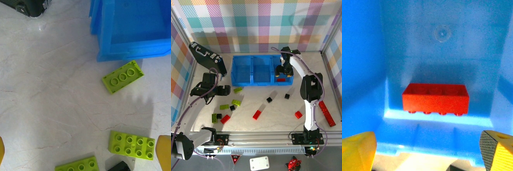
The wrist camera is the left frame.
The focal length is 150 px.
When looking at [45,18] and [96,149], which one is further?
[45,18]

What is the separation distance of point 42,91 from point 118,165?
0.163 metres

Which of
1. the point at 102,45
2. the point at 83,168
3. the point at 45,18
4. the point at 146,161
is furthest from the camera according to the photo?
the point at 45,18

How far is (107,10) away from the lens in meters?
0.168

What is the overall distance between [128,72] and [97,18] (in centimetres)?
10.0

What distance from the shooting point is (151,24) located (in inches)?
11.24

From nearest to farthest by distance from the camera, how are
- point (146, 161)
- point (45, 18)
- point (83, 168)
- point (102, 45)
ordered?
point (102, 45) < point (83, 168) < point (146, 161) < point (45, 18)

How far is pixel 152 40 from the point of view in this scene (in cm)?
22.1

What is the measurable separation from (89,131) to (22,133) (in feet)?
0.348

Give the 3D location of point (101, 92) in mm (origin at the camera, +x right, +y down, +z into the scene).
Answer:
(27, 12, 257)

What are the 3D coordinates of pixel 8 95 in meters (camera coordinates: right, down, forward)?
(-0.126, 0.017, 0.243)

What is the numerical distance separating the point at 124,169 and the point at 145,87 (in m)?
0.134

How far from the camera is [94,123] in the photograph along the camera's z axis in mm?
246

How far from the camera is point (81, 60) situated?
0.866ft

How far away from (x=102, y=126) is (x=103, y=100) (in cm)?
4.3

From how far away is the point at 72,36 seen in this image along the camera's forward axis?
271 millimetres

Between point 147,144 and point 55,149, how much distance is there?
0.139 meters

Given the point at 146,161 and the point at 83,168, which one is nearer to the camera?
the point at 83,168

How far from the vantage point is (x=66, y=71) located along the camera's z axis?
25.8 centimetres

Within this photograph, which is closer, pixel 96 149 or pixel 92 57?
pixel 96 149

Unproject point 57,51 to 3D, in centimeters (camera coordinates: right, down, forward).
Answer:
(-4.9, -5.9, 26.3)

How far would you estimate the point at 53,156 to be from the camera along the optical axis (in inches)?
9.12

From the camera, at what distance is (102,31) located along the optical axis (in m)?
0.188
